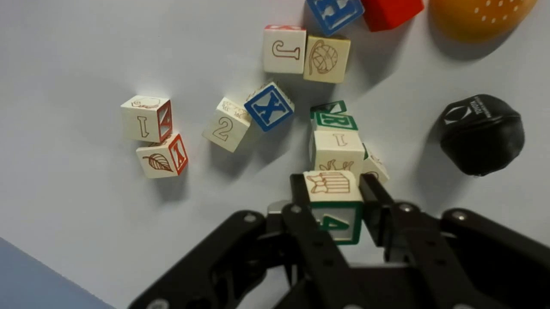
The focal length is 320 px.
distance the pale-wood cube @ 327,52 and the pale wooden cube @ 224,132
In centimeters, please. I get 10.2 centimeters.
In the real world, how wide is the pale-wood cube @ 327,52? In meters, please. Something like 0.029 meters.
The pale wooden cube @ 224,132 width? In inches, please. I'd put it at 1.1 inches.
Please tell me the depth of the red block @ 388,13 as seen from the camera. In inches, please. The depth is 8.1 inches.
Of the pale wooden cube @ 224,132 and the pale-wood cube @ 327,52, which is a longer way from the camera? The more distant is the pale wooden cube.
